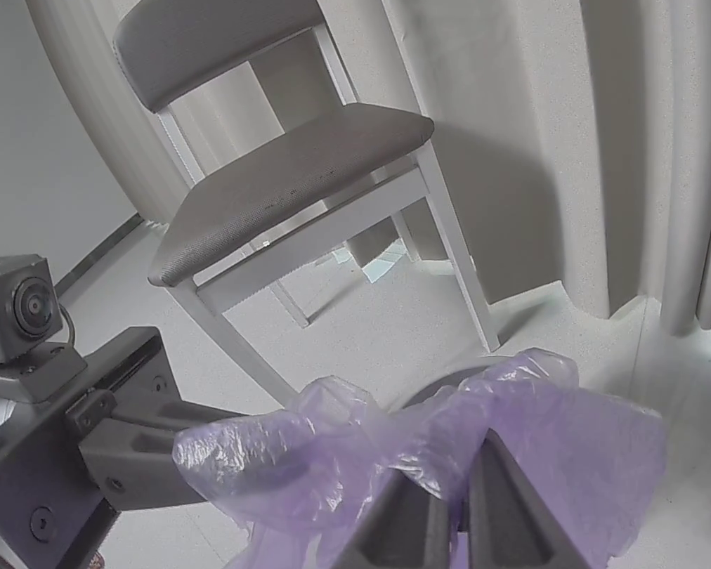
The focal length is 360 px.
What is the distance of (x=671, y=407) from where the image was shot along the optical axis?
0.395 meters

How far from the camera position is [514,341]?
24.96 inches

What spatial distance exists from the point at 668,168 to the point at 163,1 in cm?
86.3

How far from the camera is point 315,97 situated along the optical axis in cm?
74.0

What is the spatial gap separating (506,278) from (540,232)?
0.115 meters

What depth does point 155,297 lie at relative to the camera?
1.627 m

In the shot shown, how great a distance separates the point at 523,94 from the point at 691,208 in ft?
0.924

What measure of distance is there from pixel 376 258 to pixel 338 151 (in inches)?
23.51

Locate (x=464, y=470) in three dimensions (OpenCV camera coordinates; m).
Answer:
(0.023, 0.042, 0.075)

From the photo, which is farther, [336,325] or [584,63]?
[336,325]

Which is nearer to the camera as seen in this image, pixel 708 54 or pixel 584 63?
pixel 708 54

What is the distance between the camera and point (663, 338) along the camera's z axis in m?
0.466

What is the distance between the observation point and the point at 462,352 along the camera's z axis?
2.219ft

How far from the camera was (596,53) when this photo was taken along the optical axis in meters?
0.277

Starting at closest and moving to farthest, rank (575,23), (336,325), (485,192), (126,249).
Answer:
(575,23), (485,192), (336,325), (126,249)

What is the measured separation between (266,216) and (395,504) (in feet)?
1.154

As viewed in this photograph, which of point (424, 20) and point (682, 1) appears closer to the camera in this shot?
point (682, 1)

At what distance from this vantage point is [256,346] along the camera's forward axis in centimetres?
101.3

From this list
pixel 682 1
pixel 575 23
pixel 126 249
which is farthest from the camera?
pixel 126 249

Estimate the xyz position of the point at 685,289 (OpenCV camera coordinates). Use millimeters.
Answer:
(464, 20, 380)

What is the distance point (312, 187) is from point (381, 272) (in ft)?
2.034

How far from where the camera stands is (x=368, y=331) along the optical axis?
0.847 m

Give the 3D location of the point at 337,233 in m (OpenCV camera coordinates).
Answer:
(-0.022, -0.060, 0.438)
